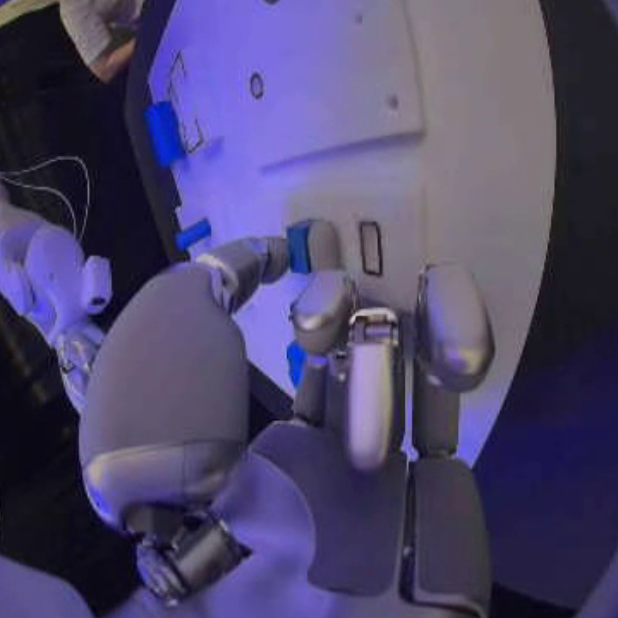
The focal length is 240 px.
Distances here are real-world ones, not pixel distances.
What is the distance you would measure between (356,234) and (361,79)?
2.35 inches

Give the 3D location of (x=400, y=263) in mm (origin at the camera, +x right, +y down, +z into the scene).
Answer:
(44, -17, 107)

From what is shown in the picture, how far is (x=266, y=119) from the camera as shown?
0.390 ft

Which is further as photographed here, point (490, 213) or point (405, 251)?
point (405, 251)

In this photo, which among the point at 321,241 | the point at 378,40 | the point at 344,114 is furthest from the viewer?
the point at 321,241

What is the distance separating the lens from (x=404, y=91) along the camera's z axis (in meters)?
0.070

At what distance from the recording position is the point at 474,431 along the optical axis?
123 millimetres

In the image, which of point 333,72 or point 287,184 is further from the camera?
point 287,184

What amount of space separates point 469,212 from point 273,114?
0.108 m

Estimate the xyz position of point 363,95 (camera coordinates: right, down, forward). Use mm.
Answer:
(24, -70, 80)

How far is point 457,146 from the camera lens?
71mm

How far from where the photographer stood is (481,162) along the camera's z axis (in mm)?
68

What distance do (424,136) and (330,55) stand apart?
0.049 m

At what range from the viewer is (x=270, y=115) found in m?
0.116

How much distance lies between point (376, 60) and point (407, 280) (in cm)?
7.9

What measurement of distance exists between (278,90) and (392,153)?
6.7cm

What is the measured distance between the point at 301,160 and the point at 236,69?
2.70 inches

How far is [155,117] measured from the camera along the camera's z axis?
0.602 ft

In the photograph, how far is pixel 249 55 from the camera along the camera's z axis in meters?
0.102

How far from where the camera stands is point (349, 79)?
0.079m

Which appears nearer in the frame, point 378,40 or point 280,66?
point 378,40

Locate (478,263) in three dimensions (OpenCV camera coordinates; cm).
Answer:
(7.2, -1.4, 8.5)

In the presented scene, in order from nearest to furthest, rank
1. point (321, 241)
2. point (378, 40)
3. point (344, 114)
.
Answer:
point (378, 40) → point (344, 114) → point (321, 241)
